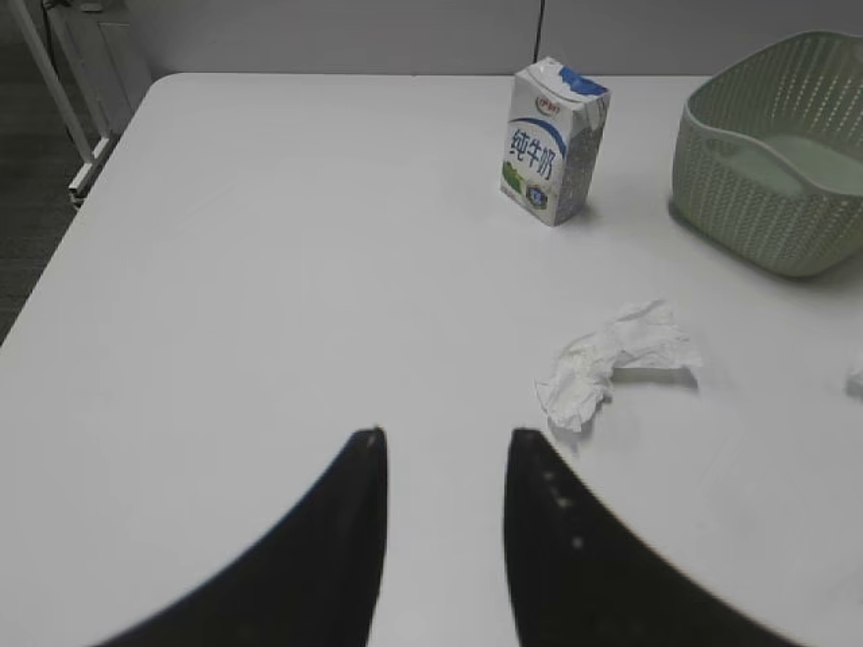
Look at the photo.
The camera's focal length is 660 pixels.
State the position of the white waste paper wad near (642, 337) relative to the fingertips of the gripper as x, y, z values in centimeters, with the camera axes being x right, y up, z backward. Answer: (13.2, 1.1, -31.1)
